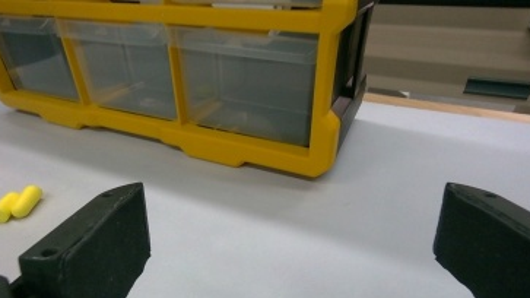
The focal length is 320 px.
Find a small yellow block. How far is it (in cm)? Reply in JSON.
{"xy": [27, 200], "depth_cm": 21.6}
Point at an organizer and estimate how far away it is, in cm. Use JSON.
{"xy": [227, 78], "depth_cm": 24.5}
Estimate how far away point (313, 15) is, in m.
0.186
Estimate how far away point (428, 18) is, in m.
1.108
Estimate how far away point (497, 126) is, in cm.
33.2
